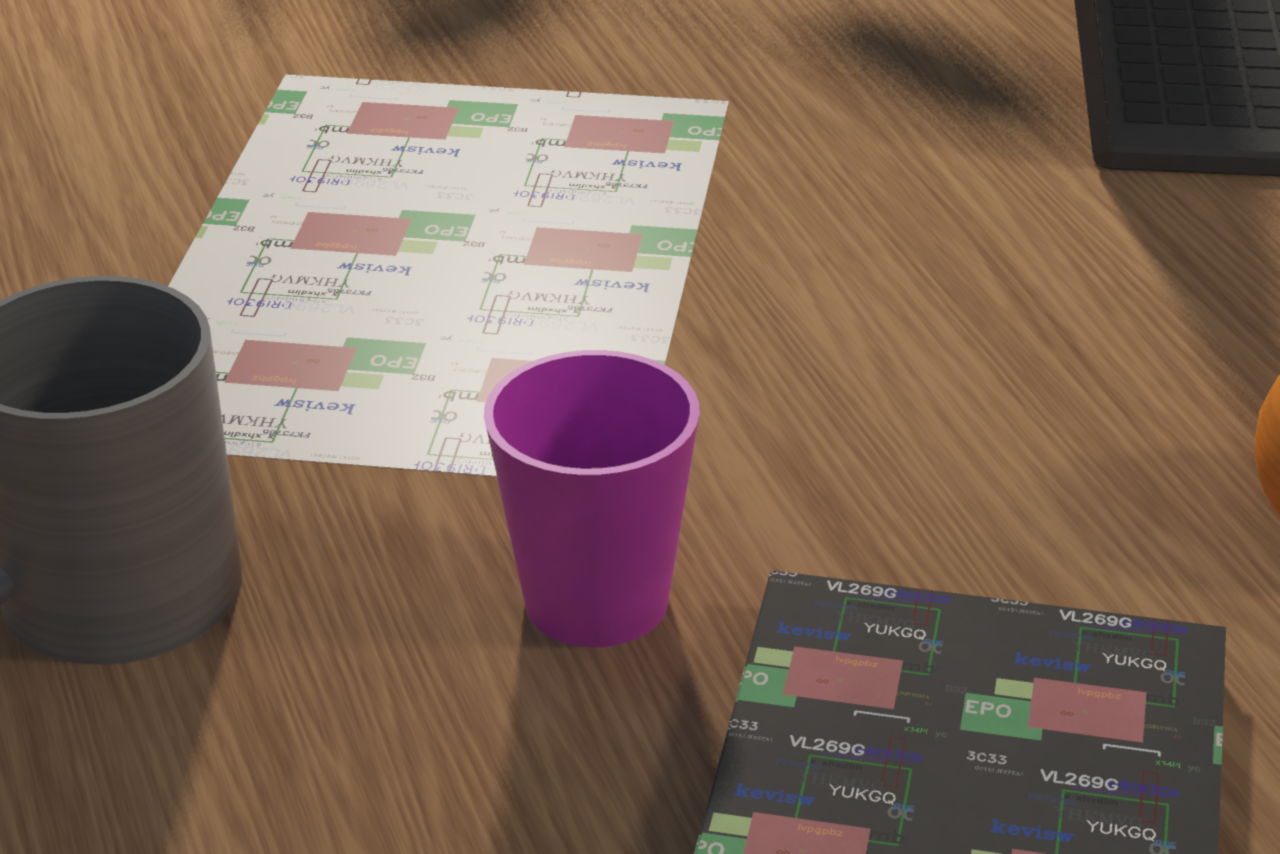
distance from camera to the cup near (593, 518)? 798 mm.
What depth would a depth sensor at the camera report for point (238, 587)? 864 mm.
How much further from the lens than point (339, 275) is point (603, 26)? 182 mm.
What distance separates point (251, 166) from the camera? 1106 mm.
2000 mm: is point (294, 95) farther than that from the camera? Nope.
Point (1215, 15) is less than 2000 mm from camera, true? Yep.
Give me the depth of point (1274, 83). 1133 mm.
